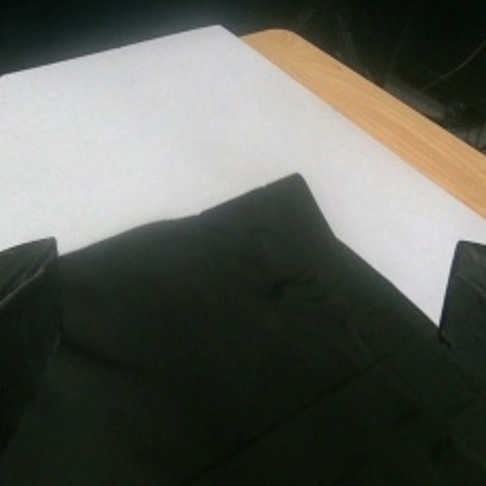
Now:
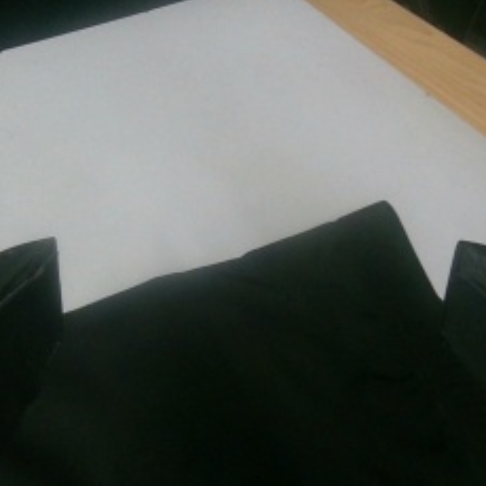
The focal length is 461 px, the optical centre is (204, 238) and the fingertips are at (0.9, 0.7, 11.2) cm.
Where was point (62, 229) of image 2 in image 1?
[62, 200]
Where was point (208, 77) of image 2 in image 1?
[169, 96]
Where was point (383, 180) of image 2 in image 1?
[300, 166]
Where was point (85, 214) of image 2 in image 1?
[79, 190]
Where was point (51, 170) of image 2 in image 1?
[50, 160]
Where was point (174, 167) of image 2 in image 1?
[145, 158]
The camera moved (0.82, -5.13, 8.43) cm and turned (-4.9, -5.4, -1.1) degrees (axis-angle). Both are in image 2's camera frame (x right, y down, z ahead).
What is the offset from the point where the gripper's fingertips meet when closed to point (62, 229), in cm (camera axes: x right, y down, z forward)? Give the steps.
Match in image 1: (62, 200)
Lens distortion: small
With the camera's turn undone = (62, 200) rotated by (4.9, 5.4, 1.1) degrees = (108, 159)
Shift in y = 159 − 229 = -70 px
Pixels from centre = 159 − 238 = -79 px
Depth = (focal length × move down − pixels from centre × move ahead) ÷ shift = (461 × (-5.13) − (-79) × 8.43) ÷ (-70) = (-2364.93 − (-665.97)) ÷ (-70) = -1698.96 ÷ (-70) = 24.3 cm
Right of the camera = (x − centre x) × depth ÷ focal length = (62 − 204) × 24.3 ÷ 461 = -7.5 cm
Down from the camera = (y − centre y) × depth ÷ focal length = (229 − 238) × 24.3 ÷ 461 = -0.5 cm
From the fingertips = (right, down, depth) − fingertips = (-7.5, -0.5, 24.3) − (0.9, 0.7, 11.2) = (-8.4, -1.2, 13.1) cm
Between the fingers? no
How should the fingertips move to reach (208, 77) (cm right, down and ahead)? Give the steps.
Match in image 1: (169, 96)
Lens distortion: small
With the camera's turn undone = (169, 96) rotated by (4.9, 5.4, 1.1) degrees = (215, 52)
Shift in y = 52 − 77 = -25 px
Pixels from centre = 52 − 238 = -186 px
Depth = (focal length × move down − pixels from centre × move ahead) ÷ shift = (461 × (-5.13) − (-186) × 8.43) ÷ (-25) = (-2364.93 − (-1567.98)) ÷ (-25) = -796.95 ÷ (-25) = 31.9 cm
Right of the camera = (x − centre x) × depth ÷ focal length = (208 − 204) × 31.9 ÷ 461 = 0.3 cm
Down from the camera = (y − centre y) × depth ÷ focal length = (77 − 238) × 31.9 ÷ 461 = -11.1 cm
From the fingertips = (right, down, depth) − fingertips = (0.3, -11.1, 31.9) − (0.9, 0.7, 11.2) = (-0.6, -11.8, 20.7) cm
Between the fingers? no
